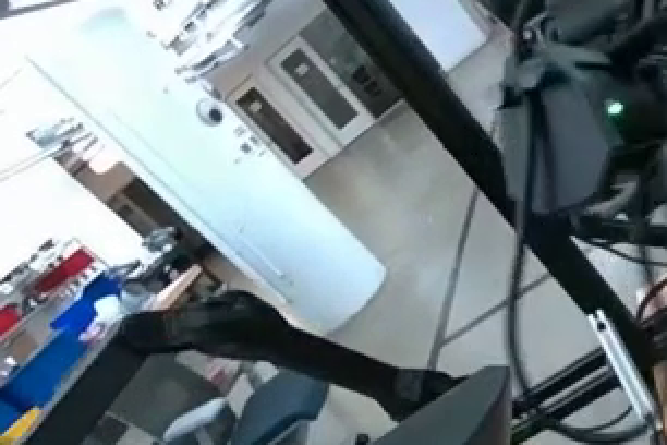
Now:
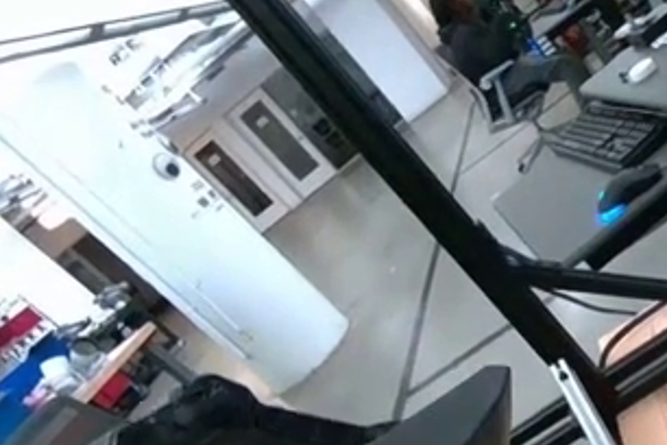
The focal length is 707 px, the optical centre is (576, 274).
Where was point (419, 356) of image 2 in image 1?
[455, 306]
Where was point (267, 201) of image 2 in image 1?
[307, 149]
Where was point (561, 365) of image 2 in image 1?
[599, 315]
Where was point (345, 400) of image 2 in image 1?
[382, 345]
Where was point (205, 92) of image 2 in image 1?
[247, 39]
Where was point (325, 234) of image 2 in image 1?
[364, 183]
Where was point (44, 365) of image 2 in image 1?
[97, 304]
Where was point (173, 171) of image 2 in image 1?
[216, 117]
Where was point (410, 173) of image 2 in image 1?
[452, 119]
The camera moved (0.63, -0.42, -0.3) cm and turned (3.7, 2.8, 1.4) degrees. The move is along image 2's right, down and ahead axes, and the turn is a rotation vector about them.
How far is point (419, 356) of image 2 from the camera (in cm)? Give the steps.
Match in image 1: (455, 306)
Lens distortion: small
Corrected for the turn = (455, 306) rotated by (-3.7, -2.8, -1.4) degrees = (420, 356)
Parallax in x = 420 − 419 = 1 px, too small to triangulate
Depth ≈ 394.1 cm
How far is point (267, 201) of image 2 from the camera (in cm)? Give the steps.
Match in image 1: (307, 149)
Lens distortion: small
Corrected for the turn = (307, 149) rotated by (-3.7, -2.8, -1.4) degrees = (267, 201)
Parallax in x = 267 − 267 = 0 px, too small to triangulate
Depth ≈ 590.2 cm
